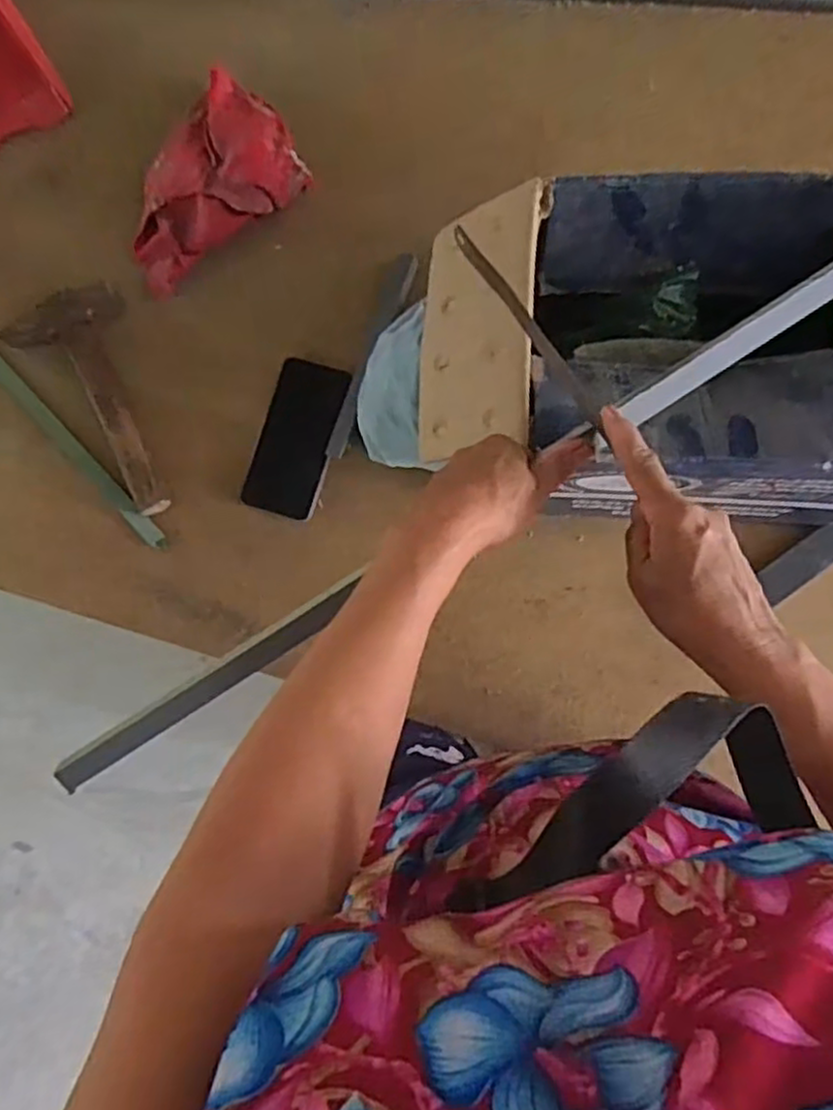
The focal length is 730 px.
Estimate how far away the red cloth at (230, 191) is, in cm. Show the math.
Edge pixels: (133, 251), (290, 133)
Actual size across the line of sight ≈ 19.6 cm
Apparent size = sqrt((290 - 133)^2 + (251 - 133)^2) = 196 px
Distance from the camera = focal length * actual size / apparent size = 730 * 19.6 / 196 = 73.0 cm
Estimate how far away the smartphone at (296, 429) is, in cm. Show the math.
Edge pixels: (320, 365), (272, 514)
Actual size across the line of sight ≈ 15.8 cm
Apparent size = sqrt((320 - 272)^2 + (514 - 365)^2) = 157 px
Distance from the camera = focal length * actual size / apparent size = 730 * 15.8 / 157 = 73.5 cm
